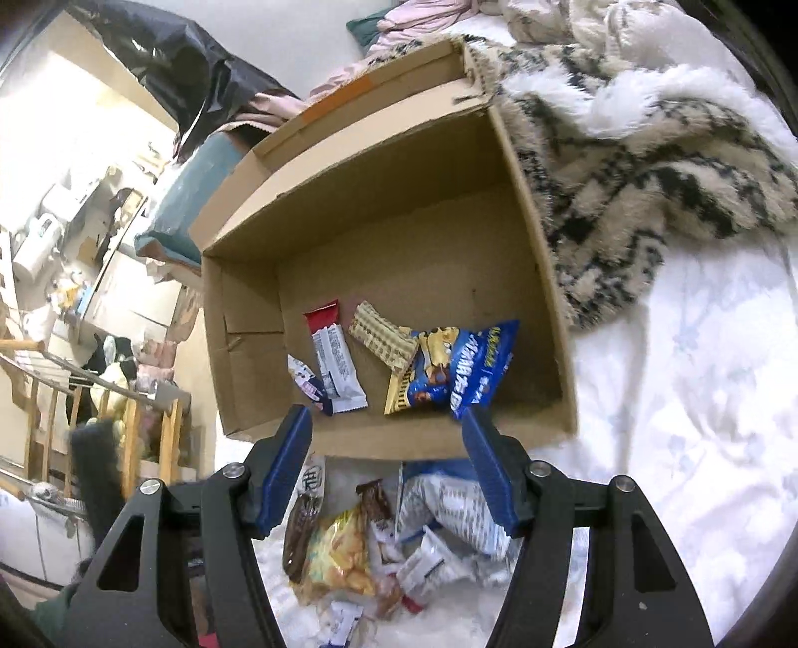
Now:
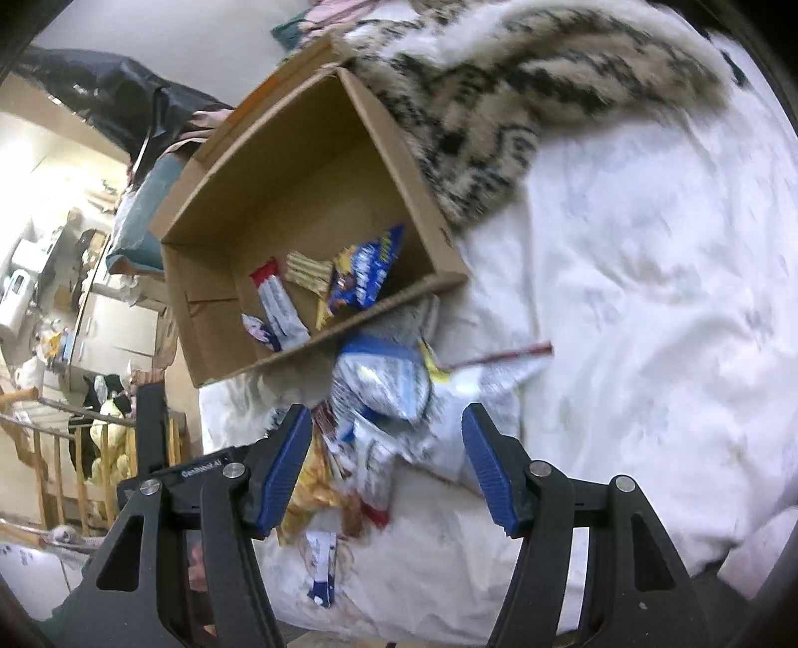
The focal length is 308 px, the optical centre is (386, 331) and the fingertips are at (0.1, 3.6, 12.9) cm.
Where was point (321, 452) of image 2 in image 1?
[361, 535]
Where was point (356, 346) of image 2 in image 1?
[447, 467]
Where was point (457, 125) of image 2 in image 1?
[590, 210]
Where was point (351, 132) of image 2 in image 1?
[466, 180]
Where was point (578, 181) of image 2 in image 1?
[693, 313]
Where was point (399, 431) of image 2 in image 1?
[470, 554]
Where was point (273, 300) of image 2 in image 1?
[330, 354]
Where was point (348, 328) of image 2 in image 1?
[442, 448]
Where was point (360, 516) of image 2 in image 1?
[396, 601]
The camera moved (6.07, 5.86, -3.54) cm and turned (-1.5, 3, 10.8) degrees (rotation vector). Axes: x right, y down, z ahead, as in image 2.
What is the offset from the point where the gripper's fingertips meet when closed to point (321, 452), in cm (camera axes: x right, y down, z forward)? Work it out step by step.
In image 1: (361, 535)
Lens distortion: too large to triangulate
Estimated depth ≈ 25.6 cm
Right of the camera ≈ -5.8 cm
Down from the camera ≈ 10.9 cm
From the fingertips = (right, down, depth) - fingertips = (-5.8, 10.9, 25.6) - (0.1, 3.6, 12.9) = (-5.9, 7.3, 12.7) cm
Between the fingers? no
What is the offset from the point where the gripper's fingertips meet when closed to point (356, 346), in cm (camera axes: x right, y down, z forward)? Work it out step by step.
In image 1: (447, 467)
Lens distortion: too large to triangulate
Estimated depth ≈ 20.7 cm
Right of the camera = (x - centre x) * depth / focal length = (356 - 386) * 20.7 / 308 = -2.0 cm
Down from the camera = (y - centre y) * depth / focal length = (346 - 331) * 20.7 / 308 = 1.0 cm
From the fingertips = (right, down, depth) - fingertips = (-2.0, 1.0, 20.7) - (0.1, 3.6, 12.9) = (-2.1, -2.6, 7.8) cm
Between the fingers? no
